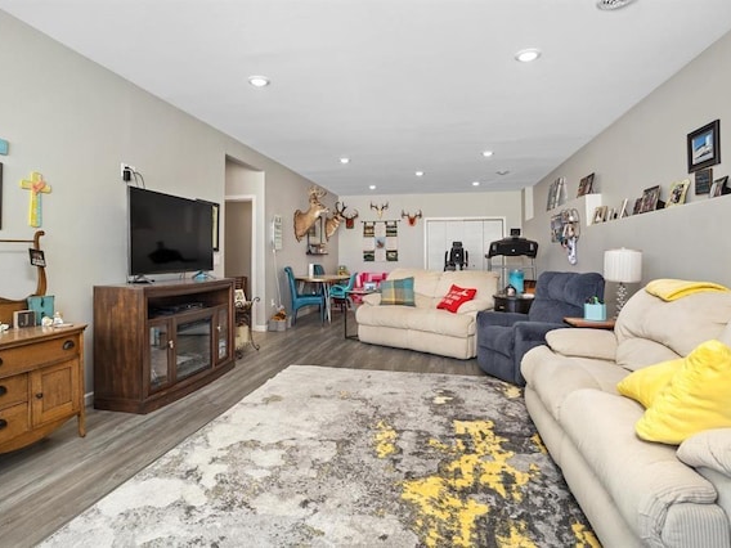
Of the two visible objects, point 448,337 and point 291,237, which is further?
point 291,237

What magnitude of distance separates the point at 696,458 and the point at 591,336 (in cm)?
166

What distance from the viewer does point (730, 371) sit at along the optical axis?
1.15 metres

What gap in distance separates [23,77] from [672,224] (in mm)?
4455

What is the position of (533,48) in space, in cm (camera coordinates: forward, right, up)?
(283, 115, 155)

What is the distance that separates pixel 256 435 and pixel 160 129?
2.85 metres

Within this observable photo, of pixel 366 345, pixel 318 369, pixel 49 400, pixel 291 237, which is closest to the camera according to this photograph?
pixel 49 400

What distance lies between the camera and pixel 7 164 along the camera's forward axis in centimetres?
244

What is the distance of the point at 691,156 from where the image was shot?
3051 mm

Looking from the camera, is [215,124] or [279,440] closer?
[279,440]

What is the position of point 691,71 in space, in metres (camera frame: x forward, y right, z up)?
(3.06, 2.41, 1.50)

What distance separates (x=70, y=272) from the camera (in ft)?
9.36

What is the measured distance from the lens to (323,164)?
624 cm

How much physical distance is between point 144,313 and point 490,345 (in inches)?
112

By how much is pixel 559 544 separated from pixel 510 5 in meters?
2.66

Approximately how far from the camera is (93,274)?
3.05 meters

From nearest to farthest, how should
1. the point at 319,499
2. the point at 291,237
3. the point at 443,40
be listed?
the point at 319,499, the point at 443,40, the point at 291,237

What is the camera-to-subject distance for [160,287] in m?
2.97

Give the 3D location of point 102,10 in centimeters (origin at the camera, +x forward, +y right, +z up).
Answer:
(239, -154, 154)

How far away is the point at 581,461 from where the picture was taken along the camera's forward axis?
1.61m

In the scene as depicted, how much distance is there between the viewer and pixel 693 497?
3.44ft

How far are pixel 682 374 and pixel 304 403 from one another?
2290mm
